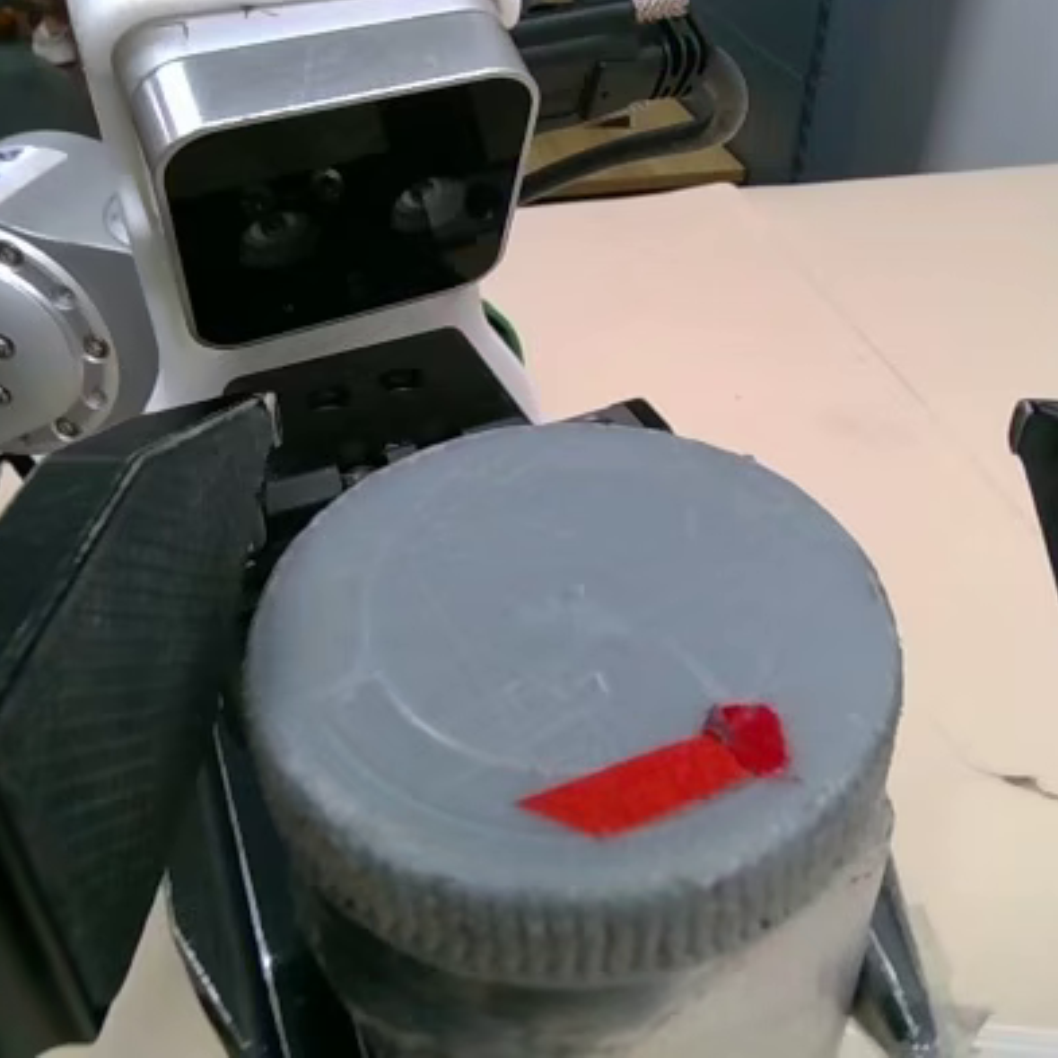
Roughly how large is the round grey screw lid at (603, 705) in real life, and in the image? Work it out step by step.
Real size ≈ 4.4 cm
Edges: (249, 705), (897, 705)
Size in the image = 897 - 249 = 648 px
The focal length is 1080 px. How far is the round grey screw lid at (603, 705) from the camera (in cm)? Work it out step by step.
Distance = focal length * real size / size in the image = 1080 * 4.4 / 648 = 7.3 cm
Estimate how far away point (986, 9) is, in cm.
93.5
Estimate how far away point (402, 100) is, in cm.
10.8
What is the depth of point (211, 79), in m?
0.103
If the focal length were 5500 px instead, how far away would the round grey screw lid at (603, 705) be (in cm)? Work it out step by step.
Distance = focal length * real size / size in the image = 5500 * 4.4 / 648 = 37.3 cm
